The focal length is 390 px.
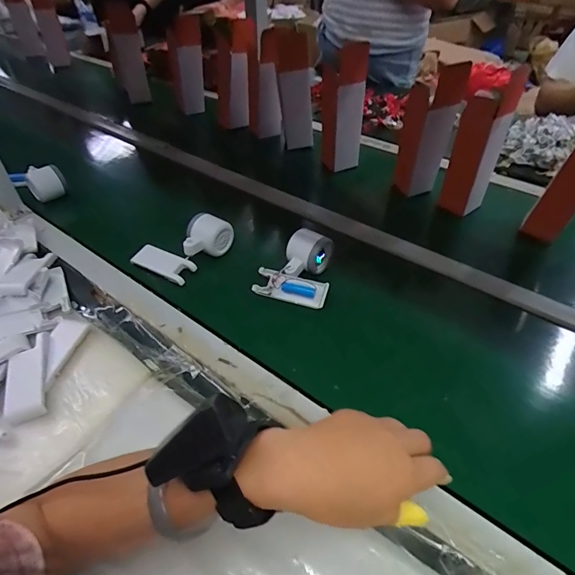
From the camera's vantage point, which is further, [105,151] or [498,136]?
[105,151]

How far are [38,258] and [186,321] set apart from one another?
9.81 inches

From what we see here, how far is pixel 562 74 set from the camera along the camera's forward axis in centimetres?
114.3

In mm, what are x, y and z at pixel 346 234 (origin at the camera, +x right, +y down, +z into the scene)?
(103, -91, 678)

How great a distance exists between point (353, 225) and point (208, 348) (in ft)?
1.18

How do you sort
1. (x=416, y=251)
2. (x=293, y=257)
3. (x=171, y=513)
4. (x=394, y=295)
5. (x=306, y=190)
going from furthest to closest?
(x=306, y=190)
(x=394, y=295)
(x=416, y=251)
(x=293, y=257)
(x=171, y=513)

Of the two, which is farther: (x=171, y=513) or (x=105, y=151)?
(x=105, y=151)

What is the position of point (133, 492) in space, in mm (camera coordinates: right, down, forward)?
(-108, 143, 273)

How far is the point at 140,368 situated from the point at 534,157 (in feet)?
2.98

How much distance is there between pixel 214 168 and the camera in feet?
2.76

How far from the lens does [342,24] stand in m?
1.25

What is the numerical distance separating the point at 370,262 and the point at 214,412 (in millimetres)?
543

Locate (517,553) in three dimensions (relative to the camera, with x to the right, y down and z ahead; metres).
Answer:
(0.197, 0.227, 0.334)

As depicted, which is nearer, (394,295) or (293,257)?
(293,257)

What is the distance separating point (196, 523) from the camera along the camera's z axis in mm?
283

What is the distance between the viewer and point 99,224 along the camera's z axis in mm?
802

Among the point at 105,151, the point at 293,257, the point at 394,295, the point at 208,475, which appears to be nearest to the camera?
the point at 208,475

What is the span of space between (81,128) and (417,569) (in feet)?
4.36

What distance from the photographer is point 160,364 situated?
1.558ft

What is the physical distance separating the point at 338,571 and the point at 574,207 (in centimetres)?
62.1

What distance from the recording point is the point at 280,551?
33.5 cm

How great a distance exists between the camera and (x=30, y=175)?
752 mm

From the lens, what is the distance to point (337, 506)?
0.26m
